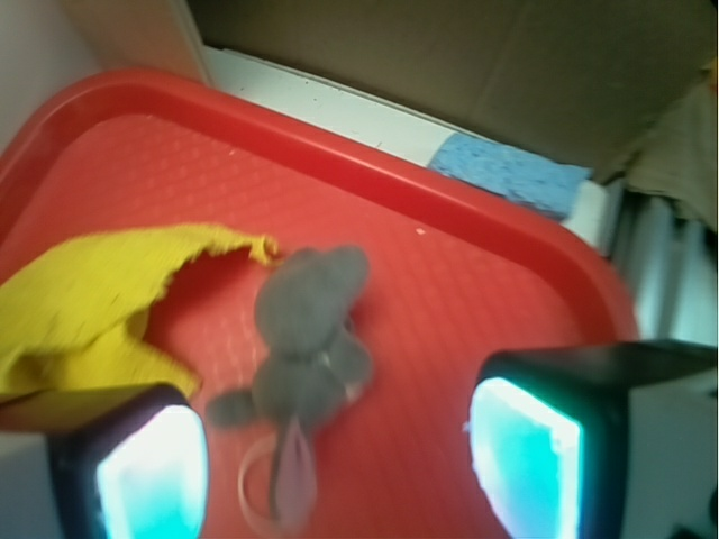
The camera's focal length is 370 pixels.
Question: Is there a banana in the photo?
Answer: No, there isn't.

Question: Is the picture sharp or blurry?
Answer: The picture is rather blurry, with soft edges on most things.

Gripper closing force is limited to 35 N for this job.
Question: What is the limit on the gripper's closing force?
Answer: 35 N

Question: Tell me how far into the scene the spot at pixel column 121, row 221 sits, measured from the camera. Answer in a sentence.
Answer: Seen from the camera, the spot at pixel column 121, row 221 lies at a depth of 171 millimetres.

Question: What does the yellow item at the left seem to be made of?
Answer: Cloth

Question: Kindly provide the distance between the spot at column 511, row 174 and the spot at pixel column 121, row 221. Answer in a sentence.
Answer: distance from the spot at column 511, row 174 to the spot at pixel column 121, row 221 is roughly 181 millimetres

